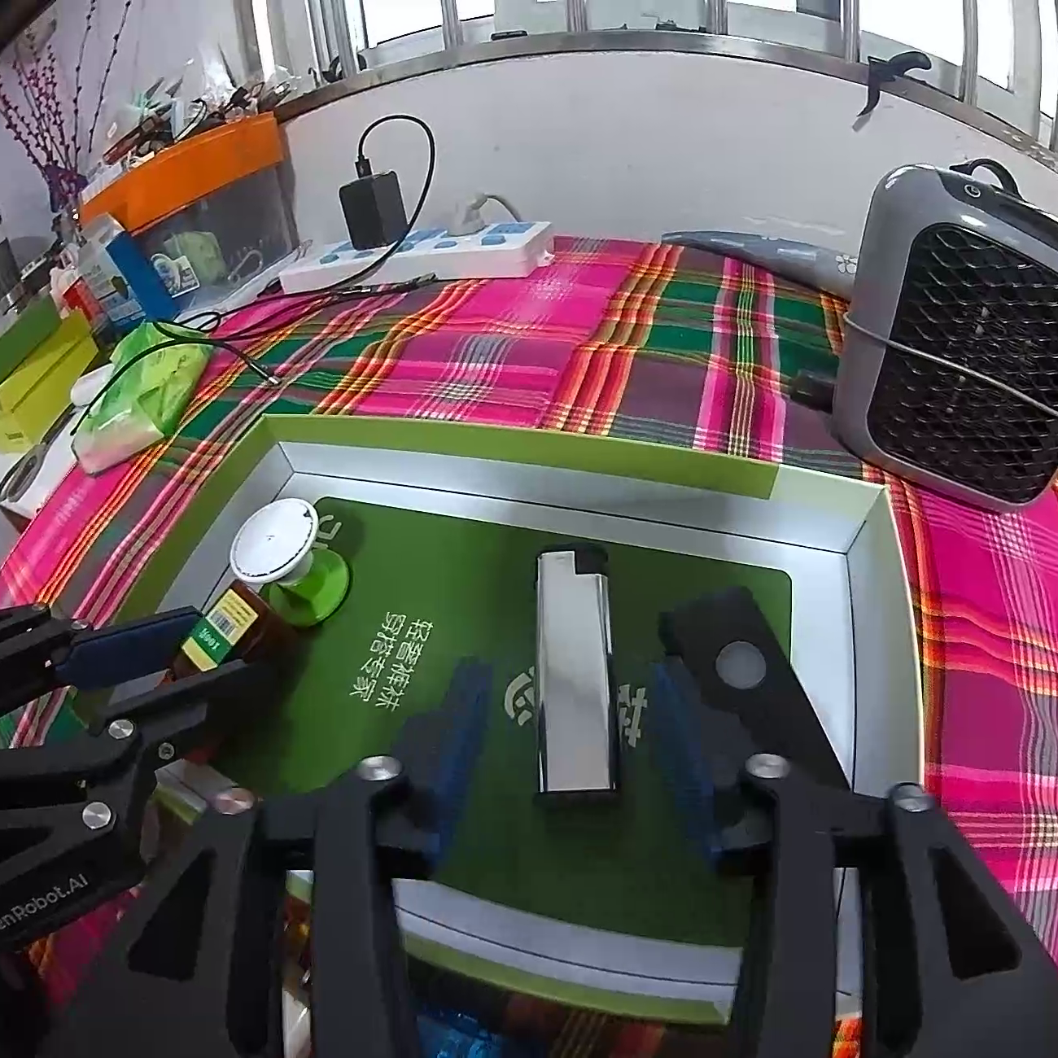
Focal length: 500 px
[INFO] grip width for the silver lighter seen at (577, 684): 2.0 cm
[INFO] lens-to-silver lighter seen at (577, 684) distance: 12.9 cm
